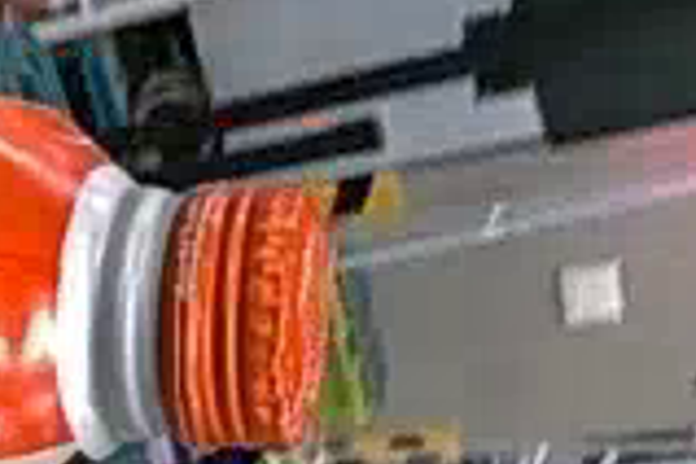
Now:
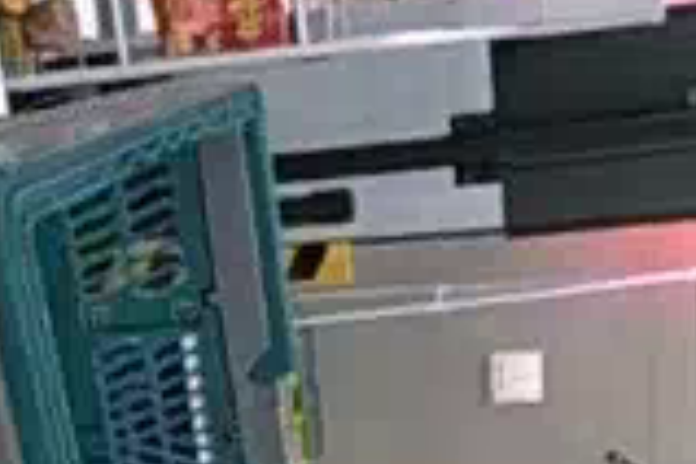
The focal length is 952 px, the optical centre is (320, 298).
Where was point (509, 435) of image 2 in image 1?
[592, 358]
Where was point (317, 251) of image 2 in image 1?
[362, 184]
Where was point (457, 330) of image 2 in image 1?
[521, 253]
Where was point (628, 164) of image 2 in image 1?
[679, 49]
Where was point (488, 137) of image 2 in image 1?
[510, 39]
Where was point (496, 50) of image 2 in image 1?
out of view
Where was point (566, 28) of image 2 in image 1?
out of view
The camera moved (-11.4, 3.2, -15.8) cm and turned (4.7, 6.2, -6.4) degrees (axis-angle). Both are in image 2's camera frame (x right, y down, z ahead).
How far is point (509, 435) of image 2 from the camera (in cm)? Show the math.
Match in image 1: (592, 358)
Lens distortion: small
Corrected for the turn = (592, 358) rotated by (-4.7, -6.2, 6.4) degrees = (473, 458)
Shift in x = 473 - 509 = -36 px
Pixels from centre = 473 - 320 = 153 px
Depth = (focal length * move right - pixels from centre * move ahead) / shift = (952 * (-11.4) - 153 * (-15.8)) / (-36) = (-10852.8 - (-2417.4)) / (-36) = -8435.4 / (-36) = 234.3 cm
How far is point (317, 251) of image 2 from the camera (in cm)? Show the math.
Match in image 1: (362, 184)
Lens distortion: small
Corrected for the turn = (362, 184) rotated by (-4.7, -6.2, 6.4) degrees = (267, 262)
Shift in x = 267 - 317 = -50 px
Pixels from centre = 267 - 320 = -53 px
Depth = (focal length * move right - pixels from centre * move ahead) / shift = (952 * (-11.4) - (-53) * (-15.8)) / (-50) = (-10852.8 - 837.4) / (-50) = -11690.2 / (-50) = 233.8 cm
